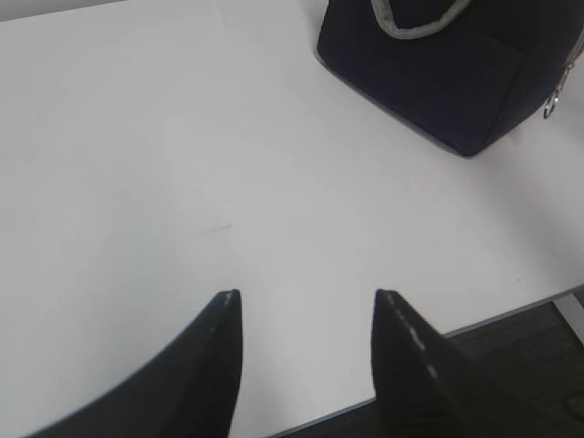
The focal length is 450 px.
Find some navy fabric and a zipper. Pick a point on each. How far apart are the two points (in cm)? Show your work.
Navy fabric: at (469, 81), depth ≈ 43.2 cm
Zipper: at (570, 61), depth ≈ 40.9 cm
Gap in the image plane ≈ 8.3 cm
Depth gap = 43.2 − 40.9 = 2.3 cm
Distance = √(gap in the image plane² + depth gap²) = √(8.3² + 2.3²) = 8.6 cm
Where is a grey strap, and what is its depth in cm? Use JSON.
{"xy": [384, 20], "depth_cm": 45.8}
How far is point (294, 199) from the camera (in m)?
0.453
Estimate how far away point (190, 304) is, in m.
0.387
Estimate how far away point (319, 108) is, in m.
0.534
